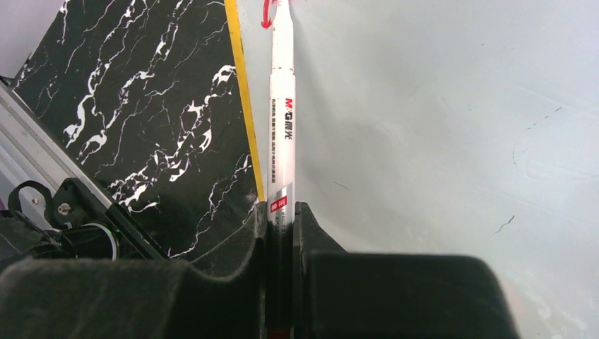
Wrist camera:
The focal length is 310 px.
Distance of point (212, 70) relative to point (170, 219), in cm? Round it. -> 18 cm
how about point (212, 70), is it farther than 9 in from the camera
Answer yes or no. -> Yes
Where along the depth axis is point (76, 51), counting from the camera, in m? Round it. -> 0.39 m
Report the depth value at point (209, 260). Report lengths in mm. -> 78 mm
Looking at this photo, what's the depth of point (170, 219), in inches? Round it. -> 14 in
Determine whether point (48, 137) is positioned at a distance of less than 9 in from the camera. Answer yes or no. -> No
